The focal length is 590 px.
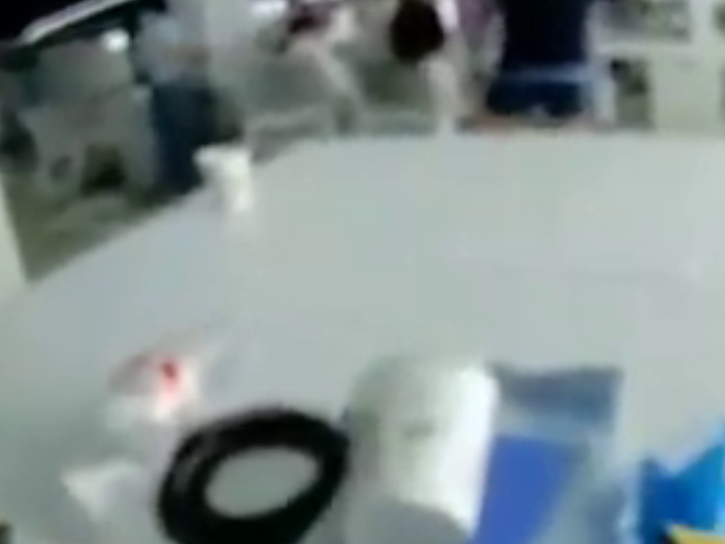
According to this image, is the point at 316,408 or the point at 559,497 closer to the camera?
the point at 559,497

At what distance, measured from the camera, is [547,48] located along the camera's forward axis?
7.442ft

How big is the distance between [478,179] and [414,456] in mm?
637

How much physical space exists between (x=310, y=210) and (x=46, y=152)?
3.360m

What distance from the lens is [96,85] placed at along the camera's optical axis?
501.0 centimetres

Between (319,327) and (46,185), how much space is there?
367.2cm

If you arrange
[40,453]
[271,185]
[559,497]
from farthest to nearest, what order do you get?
[271,185]
[40,453]
[559,497]

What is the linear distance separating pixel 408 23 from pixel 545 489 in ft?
7.822

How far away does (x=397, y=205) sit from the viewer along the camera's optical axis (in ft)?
2.476

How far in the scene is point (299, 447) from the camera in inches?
13.29

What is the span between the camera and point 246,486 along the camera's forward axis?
314 mm

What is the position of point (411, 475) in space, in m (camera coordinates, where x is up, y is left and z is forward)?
(-0.079, -0.020, 0.219)

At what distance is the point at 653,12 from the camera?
14.838 feet

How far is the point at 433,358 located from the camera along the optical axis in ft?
0.890

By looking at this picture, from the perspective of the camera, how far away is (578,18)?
7.202ft

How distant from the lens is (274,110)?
3.029 metres

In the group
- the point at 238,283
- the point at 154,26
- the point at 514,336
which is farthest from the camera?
the point at 154,26

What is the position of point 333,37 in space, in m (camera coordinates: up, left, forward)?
(1.397, 0.159, 3.340)

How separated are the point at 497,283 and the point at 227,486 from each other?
300mm

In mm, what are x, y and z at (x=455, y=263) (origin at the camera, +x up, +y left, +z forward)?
(8, -89, 560)

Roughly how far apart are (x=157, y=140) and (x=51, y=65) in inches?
104.98

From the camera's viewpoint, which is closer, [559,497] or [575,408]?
[559,497]

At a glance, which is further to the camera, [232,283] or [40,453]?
[232,283]
